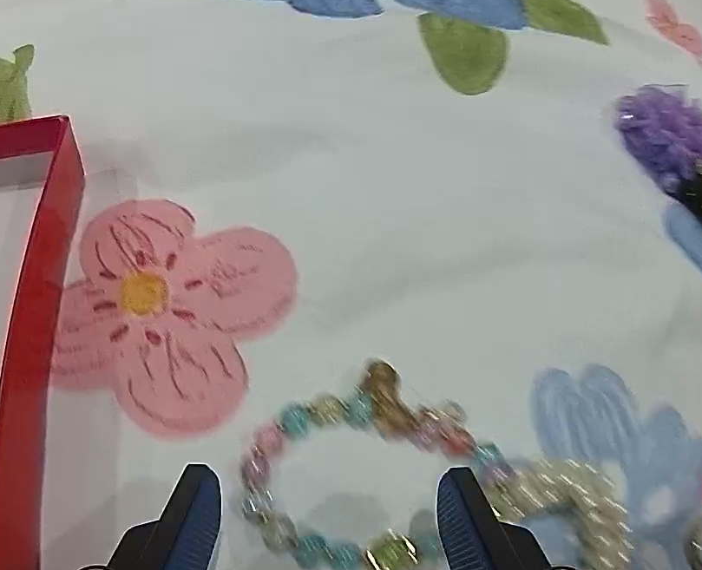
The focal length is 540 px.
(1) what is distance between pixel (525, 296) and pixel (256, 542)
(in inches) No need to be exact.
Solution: 5 inches
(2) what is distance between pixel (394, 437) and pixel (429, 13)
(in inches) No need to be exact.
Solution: 9 inches
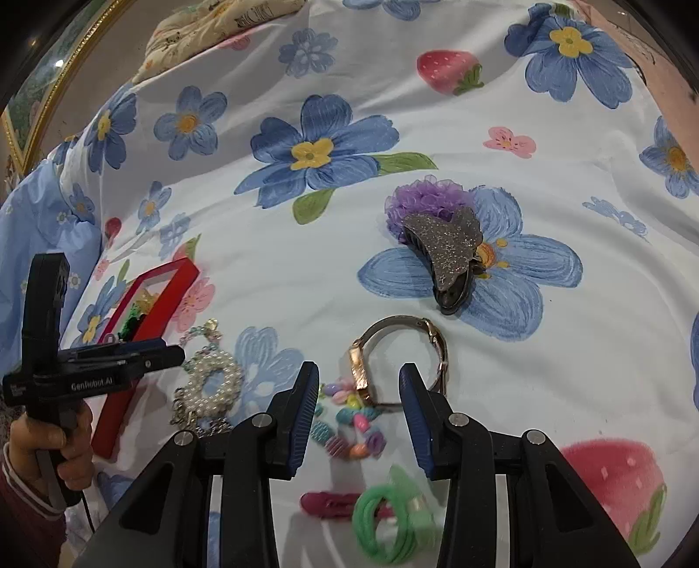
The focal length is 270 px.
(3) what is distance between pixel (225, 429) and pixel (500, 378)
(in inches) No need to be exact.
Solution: 8 inches
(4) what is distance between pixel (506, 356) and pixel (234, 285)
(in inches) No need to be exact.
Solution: 10 inches
